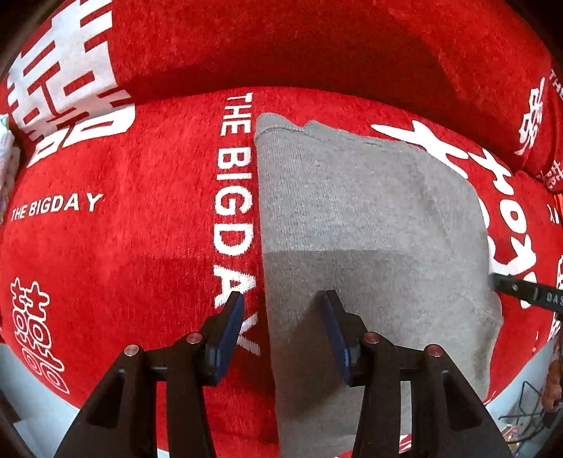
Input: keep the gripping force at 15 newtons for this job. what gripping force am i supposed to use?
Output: use 15 newtons.
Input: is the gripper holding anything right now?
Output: no, its jaws are open and nothing is gripped between them.
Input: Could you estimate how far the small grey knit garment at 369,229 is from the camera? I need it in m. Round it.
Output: Approx. 0.14 m.
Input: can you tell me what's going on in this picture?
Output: a black gripper with its jaws open is positioned over a grey piece of clothing laid on a red cover printed with white lettering.
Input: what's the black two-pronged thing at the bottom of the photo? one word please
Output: gripper
